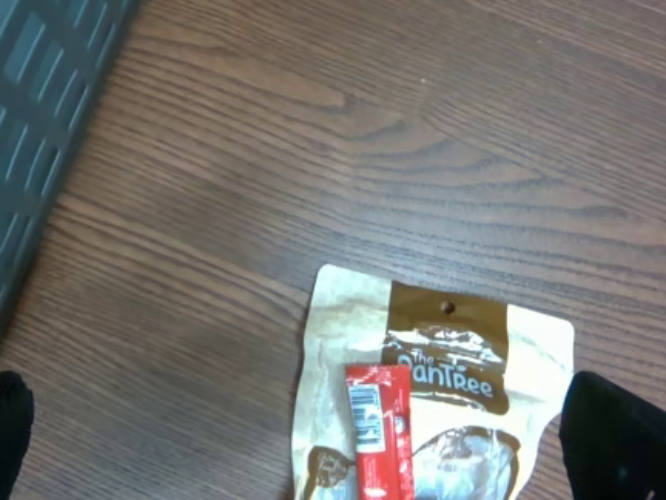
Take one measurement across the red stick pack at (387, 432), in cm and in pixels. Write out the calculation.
Physical size ~ 2.8 cm
Edges: (355, 433), (409, 432)
Size in the image = sqrt((409 - 355)**2 + (433 - 432)**2) = 54 px
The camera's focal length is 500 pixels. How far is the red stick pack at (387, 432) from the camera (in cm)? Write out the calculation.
Depth = focal length * physical size / size in the image = 500 * 2.8 / 54 = 25.9 cm
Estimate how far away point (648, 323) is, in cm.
30.0
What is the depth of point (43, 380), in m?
0.28
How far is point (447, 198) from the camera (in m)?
0.30
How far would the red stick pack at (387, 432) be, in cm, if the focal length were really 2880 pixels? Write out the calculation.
Depth = focal length * physical size / size in the image = 2880 * 2.8 / 54 = 149.3 cm
